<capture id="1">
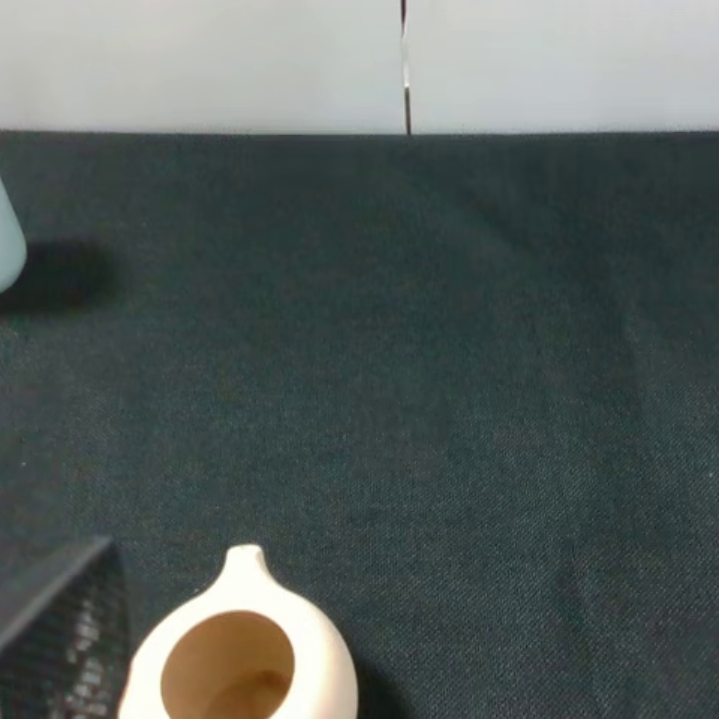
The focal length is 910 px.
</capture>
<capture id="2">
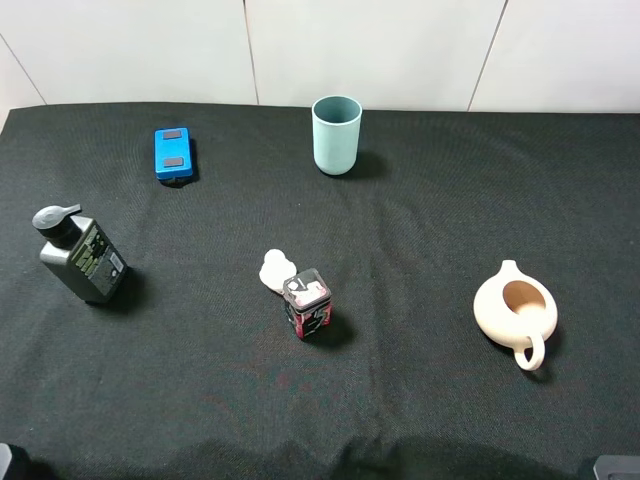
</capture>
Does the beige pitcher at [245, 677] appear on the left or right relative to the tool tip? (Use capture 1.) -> left
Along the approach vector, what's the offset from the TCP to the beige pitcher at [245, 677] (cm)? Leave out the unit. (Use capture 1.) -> 19.0
